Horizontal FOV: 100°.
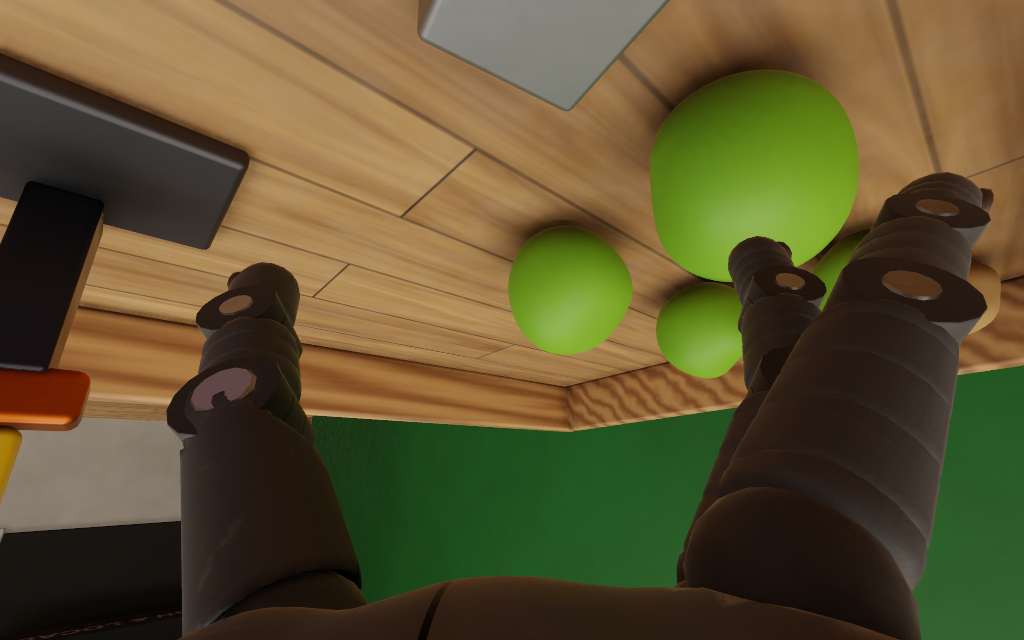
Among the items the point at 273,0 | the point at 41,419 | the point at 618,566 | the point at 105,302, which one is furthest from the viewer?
the point at 618,566

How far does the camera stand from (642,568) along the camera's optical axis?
1265 millimetres

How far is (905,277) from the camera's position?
67 mm

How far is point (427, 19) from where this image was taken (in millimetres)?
211

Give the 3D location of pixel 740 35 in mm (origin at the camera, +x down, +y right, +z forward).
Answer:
(-171, 137, 261)

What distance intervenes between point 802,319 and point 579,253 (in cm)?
30.8

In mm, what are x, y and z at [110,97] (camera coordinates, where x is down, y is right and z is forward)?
(-143, -259, 280)

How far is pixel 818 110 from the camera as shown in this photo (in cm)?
24.2

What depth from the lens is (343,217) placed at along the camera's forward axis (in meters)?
0.419

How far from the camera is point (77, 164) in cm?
31.4

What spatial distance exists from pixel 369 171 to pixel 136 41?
0.152 m

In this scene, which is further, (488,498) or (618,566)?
(488,498)

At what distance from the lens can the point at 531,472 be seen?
166.5 cm

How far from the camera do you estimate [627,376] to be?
1.055 meters

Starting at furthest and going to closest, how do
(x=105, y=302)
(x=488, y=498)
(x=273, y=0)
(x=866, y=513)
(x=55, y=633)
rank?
(x=55, y=633), (x=488, y=498), (x=105, y=302), (x=273, y=0), (x=866, y=513)

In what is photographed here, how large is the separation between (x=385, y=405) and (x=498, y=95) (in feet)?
2.163

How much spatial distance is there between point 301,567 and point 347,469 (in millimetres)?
3169

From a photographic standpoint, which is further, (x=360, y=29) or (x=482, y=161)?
(x=482, y=161)

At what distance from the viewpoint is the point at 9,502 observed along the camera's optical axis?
2.682m

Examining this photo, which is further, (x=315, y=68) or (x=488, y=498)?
(x=488, y=498)

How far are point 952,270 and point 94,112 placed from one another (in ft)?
1.345

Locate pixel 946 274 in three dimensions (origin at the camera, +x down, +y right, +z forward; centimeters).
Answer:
(-0.7, 6.7, 6.7)

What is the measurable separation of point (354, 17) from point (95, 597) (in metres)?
4.111
